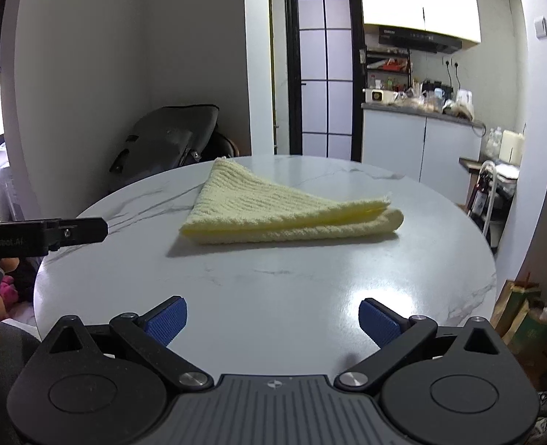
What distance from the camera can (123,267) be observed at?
0.230 m

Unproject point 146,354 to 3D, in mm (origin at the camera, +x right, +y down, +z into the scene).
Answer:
(-34, 35, 61)

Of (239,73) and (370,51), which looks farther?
(370,51)

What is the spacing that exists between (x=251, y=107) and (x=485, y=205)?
114.3 centimetres

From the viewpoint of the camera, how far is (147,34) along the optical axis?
874mm

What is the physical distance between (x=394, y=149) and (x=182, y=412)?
2184mm

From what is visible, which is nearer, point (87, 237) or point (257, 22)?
point (87, 237)

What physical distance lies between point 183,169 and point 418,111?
184.3 cm

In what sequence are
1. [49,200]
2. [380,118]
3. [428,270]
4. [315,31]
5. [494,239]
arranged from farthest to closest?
[315,31] → [380,118] → [494,239] → [49,200] → [428,270]

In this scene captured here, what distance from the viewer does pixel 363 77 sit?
211.1cm

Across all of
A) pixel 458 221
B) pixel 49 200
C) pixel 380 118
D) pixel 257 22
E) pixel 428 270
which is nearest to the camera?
pixel 428 270

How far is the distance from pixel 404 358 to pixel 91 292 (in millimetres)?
239

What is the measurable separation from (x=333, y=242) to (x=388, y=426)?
22.3 centimetres

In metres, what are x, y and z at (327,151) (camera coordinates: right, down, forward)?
(0.540, -0.723, 2.658)

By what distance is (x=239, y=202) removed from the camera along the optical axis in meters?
0.319

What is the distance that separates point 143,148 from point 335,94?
6.861 ft

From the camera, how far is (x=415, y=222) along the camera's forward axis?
0.292m

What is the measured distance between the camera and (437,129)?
1696 millimetres

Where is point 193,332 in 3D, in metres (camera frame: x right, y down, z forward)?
(-0.053, 0.072, 0.164)

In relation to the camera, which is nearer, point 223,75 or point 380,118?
point 223,75

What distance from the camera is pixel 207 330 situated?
0.543 feet

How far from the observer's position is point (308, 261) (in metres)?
0.232

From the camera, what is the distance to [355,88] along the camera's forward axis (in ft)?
7.394
